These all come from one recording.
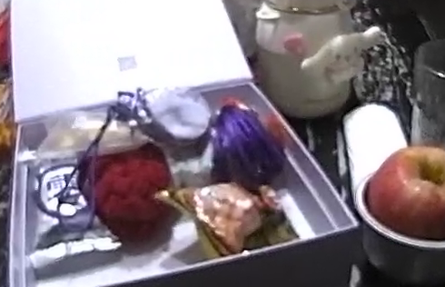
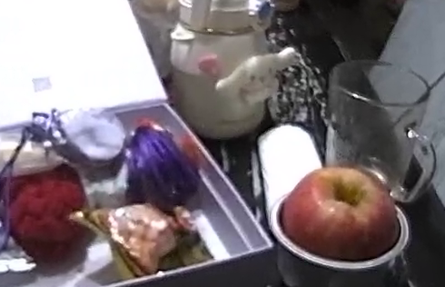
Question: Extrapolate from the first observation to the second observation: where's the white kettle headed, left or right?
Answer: left

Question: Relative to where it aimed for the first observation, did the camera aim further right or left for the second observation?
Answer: right

